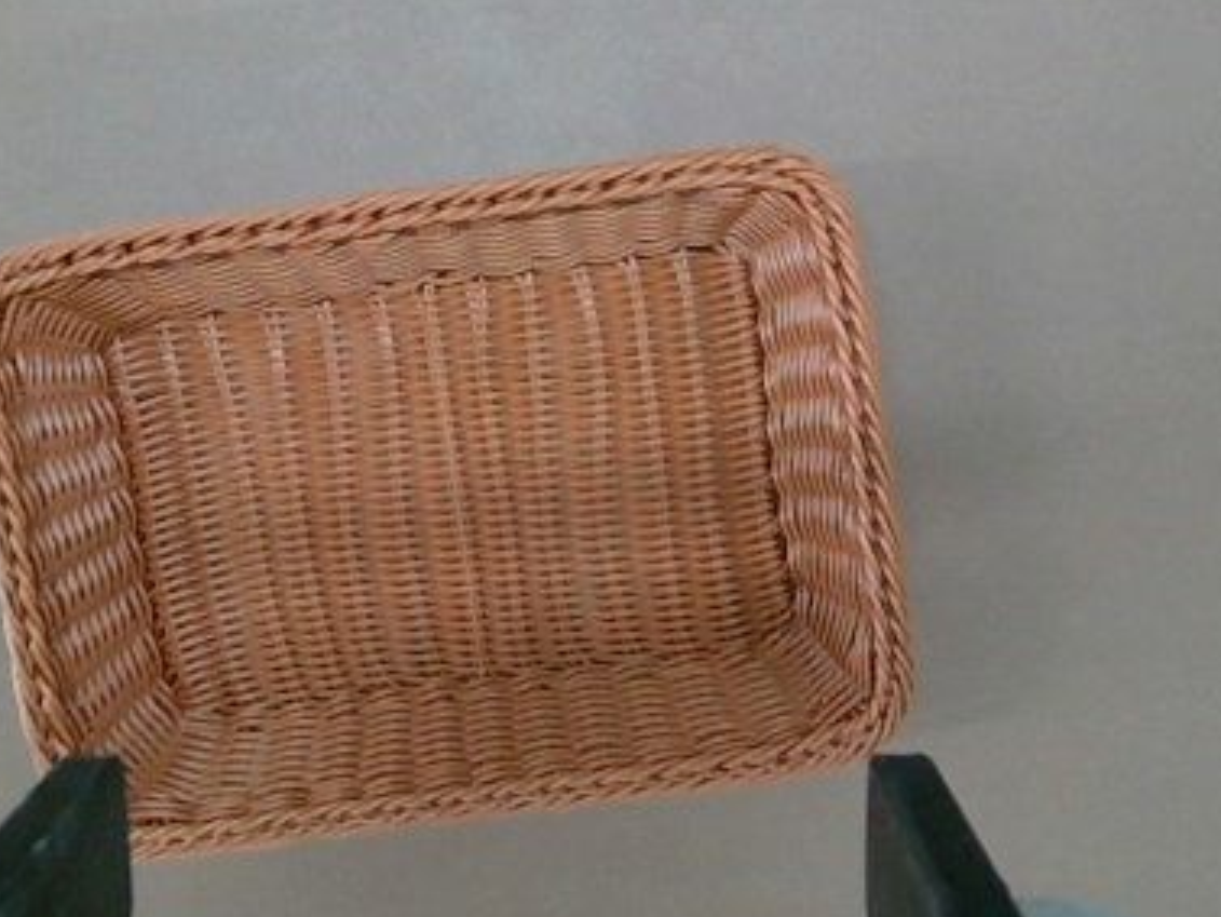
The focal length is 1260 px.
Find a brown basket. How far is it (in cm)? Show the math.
Pixel: (442, 205)
Endpoints: (398, 194), (478, 811)
Apparent size = sqrt((478 - 398)^2 + (811 - 194)^2) = 622 px
Actual size ≈ 23.8 cm
Depth = focal length * actual size / apparent size = 1260 * 23.8 / 622 = 48.2 cm
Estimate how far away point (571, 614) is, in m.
0.535
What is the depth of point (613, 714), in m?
0.512
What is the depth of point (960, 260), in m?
0.534
